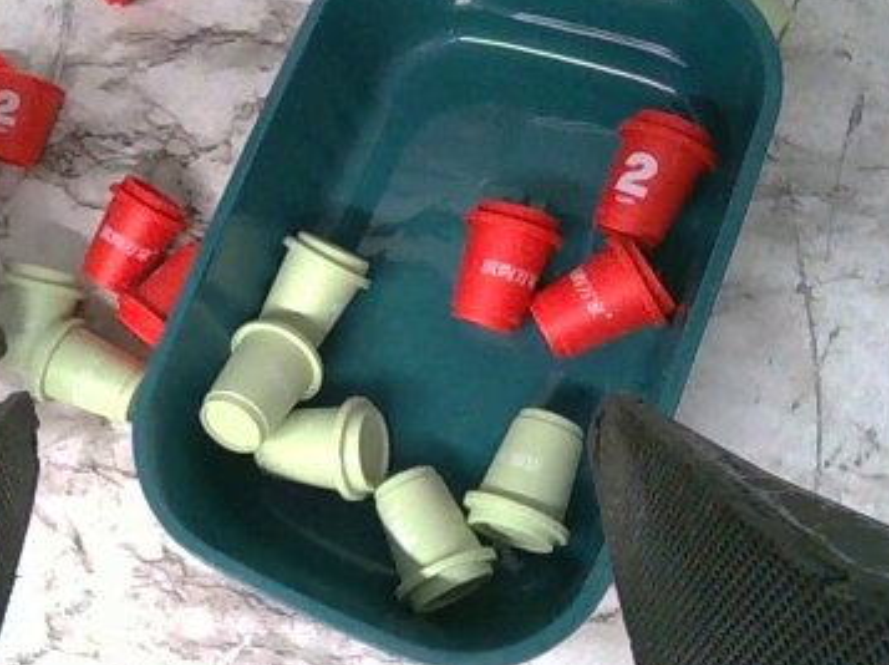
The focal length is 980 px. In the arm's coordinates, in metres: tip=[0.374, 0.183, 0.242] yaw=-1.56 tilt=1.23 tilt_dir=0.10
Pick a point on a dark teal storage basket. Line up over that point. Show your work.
Dark teal storage basket: at (469, 61)
Where the gripper would land: (461, 551)
Gap right in the picture ≈ 0.011 m
Gap up in the picture ≈ 0.197 m
Picture right, in the arm's axes = (cos(yaw), sin(yaw)) = (cos(-1.56), sin(-1.56)) = (0.011, -1.000)
Picture up, in the arm's axes = (-sin(yaw), cos(yaw)) = (1.000, 0.011)
Move = gap right × picture right + gap up × picture up = 0.011 × (0.011, -1.000) + 0.197 × (1.000, 0.011) = (0.197, -0.009) m
Goal = tip + move = (0.374, 0.183) + (0.197, -0.009) = (0.571, 0.174) m
Length of the move = √(0.197² + (-0.009)²) = 0.197 m
Lined up to begin with (within 0.02 m)? 0.197 ≥ 0.02, so no
